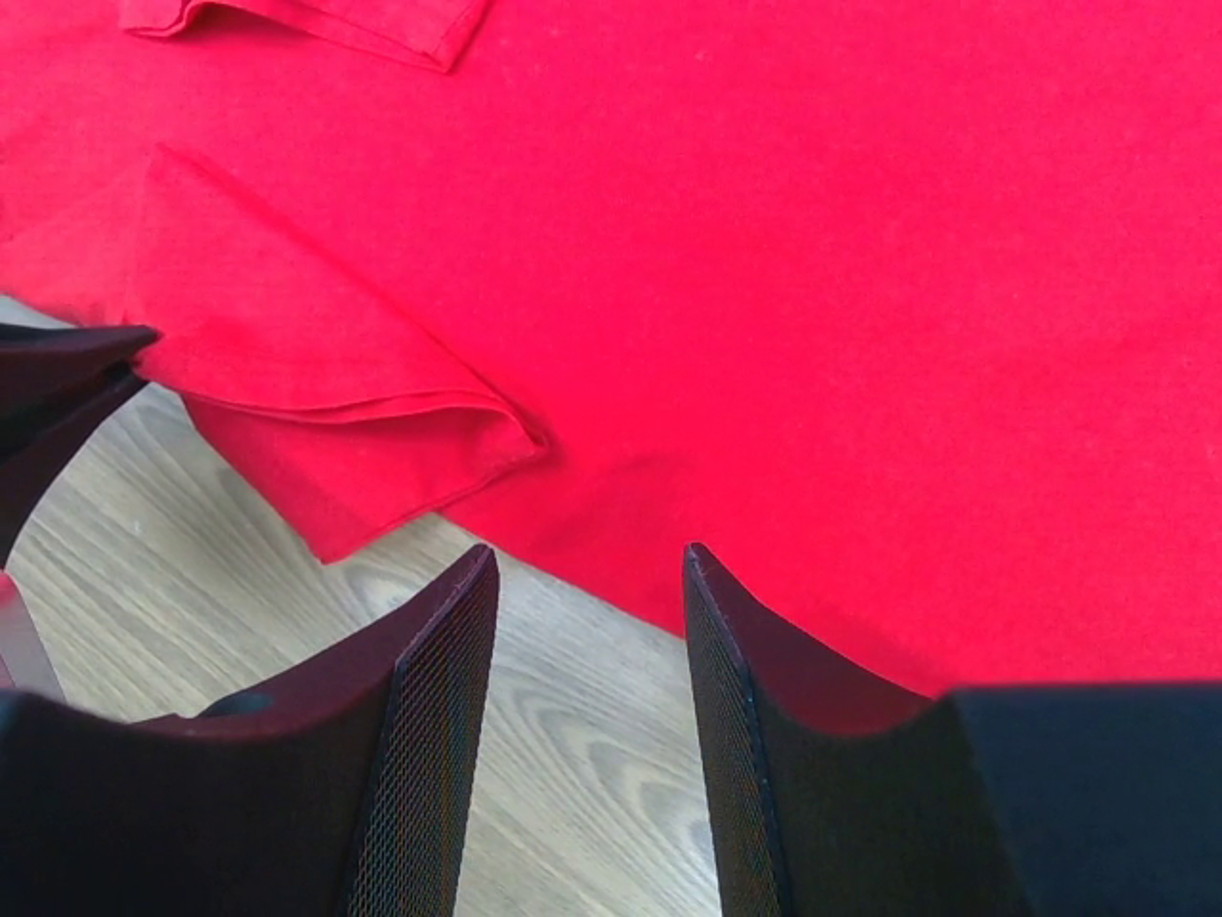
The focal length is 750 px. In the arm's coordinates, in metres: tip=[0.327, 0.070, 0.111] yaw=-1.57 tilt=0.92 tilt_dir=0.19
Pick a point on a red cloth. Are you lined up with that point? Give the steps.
Red cloth: at (825, 291)
Where the gripper would land if it went straight down: (665, 529)
Offset right in the picture ≈ 0.051 m
Offset up in the picture ≈ 0.073 m
Picture right, in the arm's axes = (cos(yaw), sin(yaw)) = (cos(-1.57), sin(-1.57)) = (0.001, -1.000)
Picture up, in the arm's axes = (-sin(yaw), cos(yaw)) = (1.000, 0.001)
Move = offset right · picture right + offset up · picture up = 0.051 · (0.001, -1.000) + 0.073 · (1.000, 0.001) = (0.073, -0.051) m
Goal = tip + move = (0.327, 0.070) + (0.073, -0.051) = (0.400, 0.019) m
Distance to move = √(0.073² + (-0.051)²) = 0.089 m
Lined up (within 0.02 m)? 0.089 ≥ 0.02, so no
